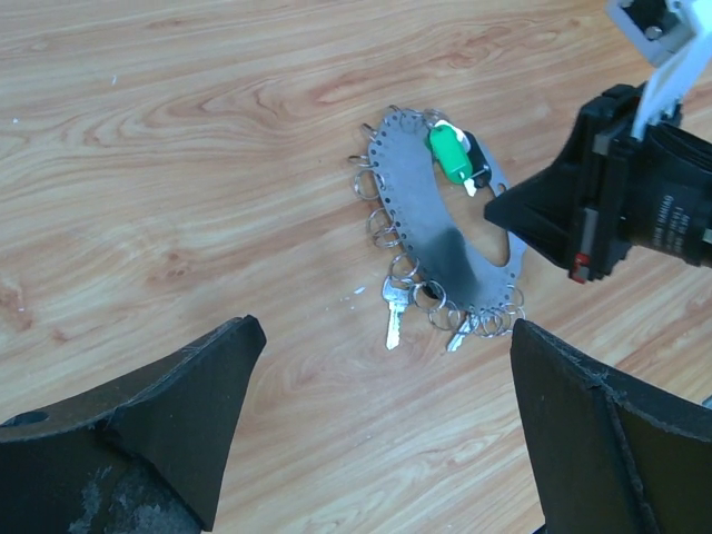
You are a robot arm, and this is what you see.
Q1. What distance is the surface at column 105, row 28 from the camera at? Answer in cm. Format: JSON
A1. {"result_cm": 33.8}

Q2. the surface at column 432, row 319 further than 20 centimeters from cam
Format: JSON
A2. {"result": true}

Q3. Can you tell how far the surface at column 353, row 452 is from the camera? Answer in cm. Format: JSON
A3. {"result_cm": 31.7}

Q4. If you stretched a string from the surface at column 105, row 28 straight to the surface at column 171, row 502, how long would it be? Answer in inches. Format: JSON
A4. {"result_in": 13.7}

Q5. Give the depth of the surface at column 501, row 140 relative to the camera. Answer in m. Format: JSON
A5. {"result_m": 0.404}

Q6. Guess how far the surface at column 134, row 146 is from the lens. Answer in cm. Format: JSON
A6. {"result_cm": 32.6}

